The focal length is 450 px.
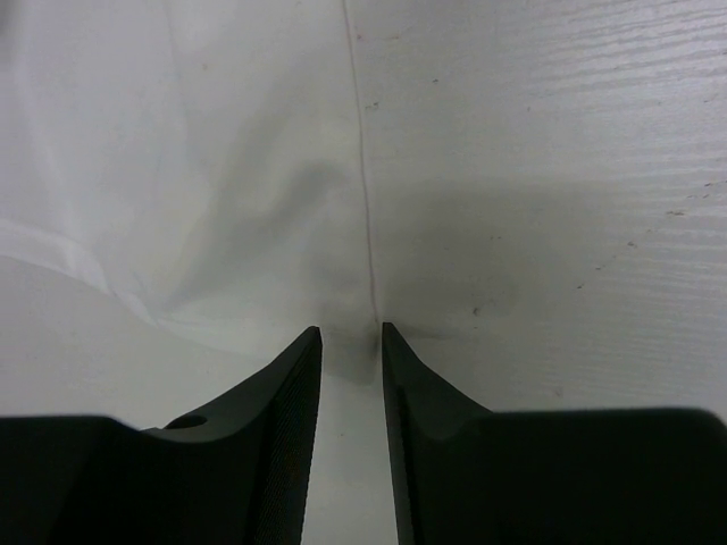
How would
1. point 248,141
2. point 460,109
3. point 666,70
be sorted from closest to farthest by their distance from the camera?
point 666,70, point 460,109, point 248,141

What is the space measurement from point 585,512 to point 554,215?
10.4 centimetres

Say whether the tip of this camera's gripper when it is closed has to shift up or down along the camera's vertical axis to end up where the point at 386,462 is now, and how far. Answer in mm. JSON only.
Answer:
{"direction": "down", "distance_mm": 50}

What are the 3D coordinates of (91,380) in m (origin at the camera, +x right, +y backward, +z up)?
(-0.145, -0.234, -0.055)

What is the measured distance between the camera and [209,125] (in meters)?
0.161

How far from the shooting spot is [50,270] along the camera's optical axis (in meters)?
0.226

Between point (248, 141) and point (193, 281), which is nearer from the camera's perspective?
point (248, 141)

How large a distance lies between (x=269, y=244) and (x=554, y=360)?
0.102 m

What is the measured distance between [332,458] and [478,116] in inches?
5.31

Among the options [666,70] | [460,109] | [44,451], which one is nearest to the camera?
[44,451]

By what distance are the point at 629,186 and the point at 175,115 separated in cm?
15.3

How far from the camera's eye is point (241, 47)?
0.148 m

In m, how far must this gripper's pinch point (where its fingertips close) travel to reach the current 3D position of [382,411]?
0.033

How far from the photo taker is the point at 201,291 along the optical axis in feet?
0.601

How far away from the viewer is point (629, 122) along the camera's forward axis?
0.108 meters

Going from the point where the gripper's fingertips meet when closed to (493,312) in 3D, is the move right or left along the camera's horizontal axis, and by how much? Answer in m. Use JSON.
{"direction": "right", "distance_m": 0.043}

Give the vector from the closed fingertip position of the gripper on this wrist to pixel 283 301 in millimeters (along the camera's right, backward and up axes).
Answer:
(-26, -17, 10)

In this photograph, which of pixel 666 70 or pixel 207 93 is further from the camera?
pixel 207 93

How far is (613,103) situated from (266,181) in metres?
0.108

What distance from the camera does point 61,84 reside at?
7.42 inches

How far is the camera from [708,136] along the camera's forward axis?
10.3cm

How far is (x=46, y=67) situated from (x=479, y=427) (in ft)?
0.778

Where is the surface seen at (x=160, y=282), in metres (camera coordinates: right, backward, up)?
(-0.088, -0.192, -0.002)

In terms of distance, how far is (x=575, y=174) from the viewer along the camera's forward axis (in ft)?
0.381

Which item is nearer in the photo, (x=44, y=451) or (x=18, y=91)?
(x=44, y=451)

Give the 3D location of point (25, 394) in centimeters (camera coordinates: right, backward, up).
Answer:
(-20.6, -26.8, -7.2)

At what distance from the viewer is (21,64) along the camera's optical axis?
197 millimetres
